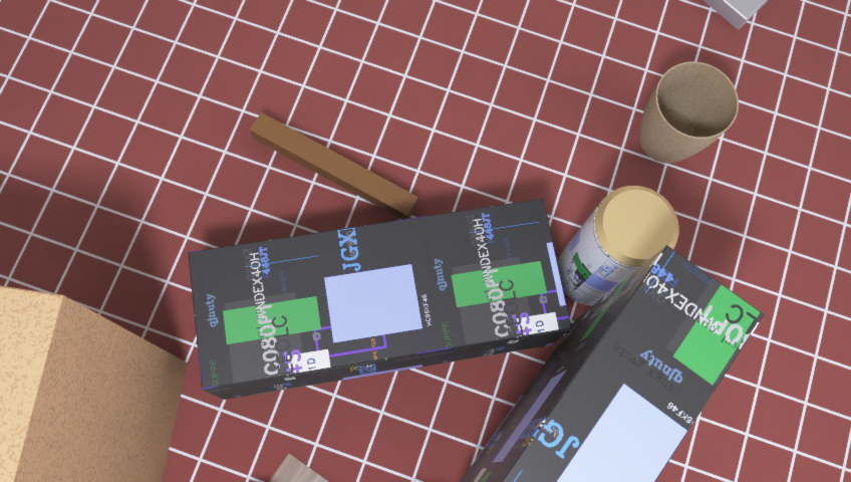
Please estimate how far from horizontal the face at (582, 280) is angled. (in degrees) 90
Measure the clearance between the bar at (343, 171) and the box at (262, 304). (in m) 0.020
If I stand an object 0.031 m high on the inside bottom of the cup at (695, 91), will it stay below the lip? Yes.
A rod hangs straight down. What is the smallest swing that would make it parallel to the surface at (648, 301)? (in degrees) 90
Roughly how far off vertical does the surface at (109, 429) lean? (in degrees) 0
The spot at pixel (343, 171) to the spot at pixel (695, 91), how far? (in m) 0.280
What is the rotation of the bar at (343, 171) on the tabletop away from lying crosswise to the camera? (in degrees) 29
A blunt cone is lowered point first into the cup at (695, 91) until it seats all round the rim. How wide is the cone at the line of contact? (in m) 0.059
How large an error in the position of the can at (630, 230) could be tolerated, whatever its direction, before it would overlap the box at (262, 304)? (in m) 0.015
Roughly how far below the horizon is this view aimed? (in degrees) 75
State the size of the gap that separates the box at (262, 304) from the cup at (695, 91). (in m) 0.110
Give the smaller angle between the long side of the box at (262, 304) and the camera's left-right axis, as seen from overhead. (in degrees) 10
